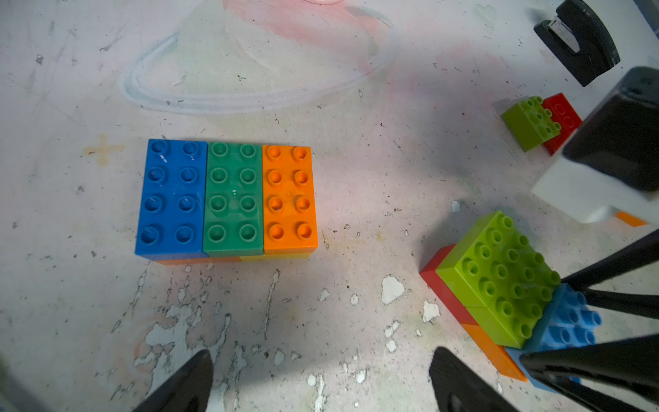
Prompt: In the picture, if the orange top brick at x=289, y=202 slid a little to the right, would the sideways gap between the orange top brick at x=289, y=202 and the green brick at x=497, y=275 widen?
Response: no

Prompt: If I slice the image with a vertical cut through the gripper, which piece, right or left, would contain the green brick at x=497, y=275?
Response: right

